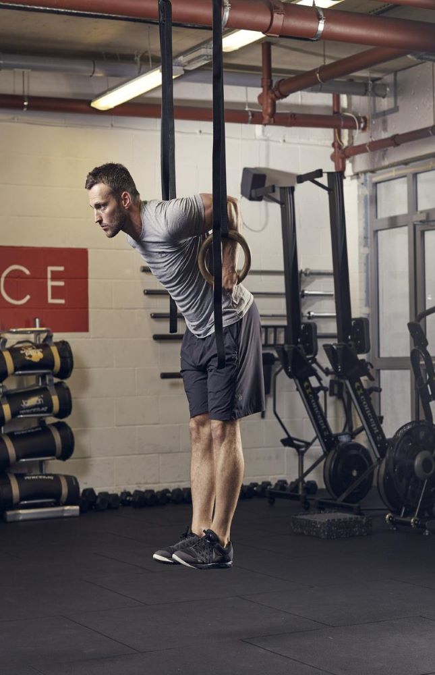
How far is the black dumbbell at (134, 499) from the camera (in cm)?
708.2
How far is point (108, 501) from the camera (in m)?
6.949
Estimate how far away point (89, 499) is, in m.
6.867
